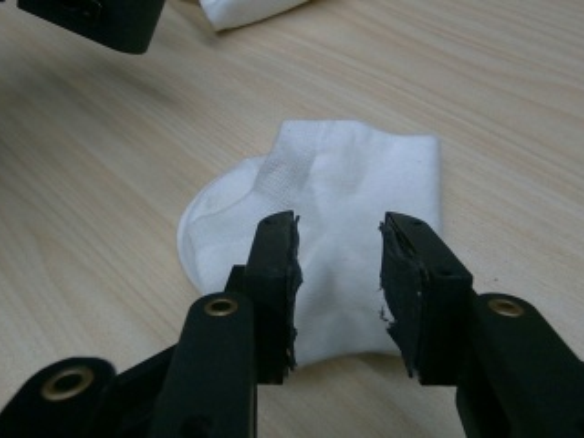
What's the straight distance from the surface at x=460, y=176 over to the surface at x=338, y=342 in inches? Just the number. 3.3
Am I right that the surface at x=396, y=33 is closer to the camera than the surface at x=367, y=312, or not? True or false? False
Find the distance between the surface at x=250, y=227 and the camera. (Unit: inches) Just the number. 4.9
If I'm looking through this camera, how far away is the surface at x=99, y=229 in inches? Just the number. 6.4
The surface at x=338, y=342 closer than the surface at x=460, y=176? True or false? True
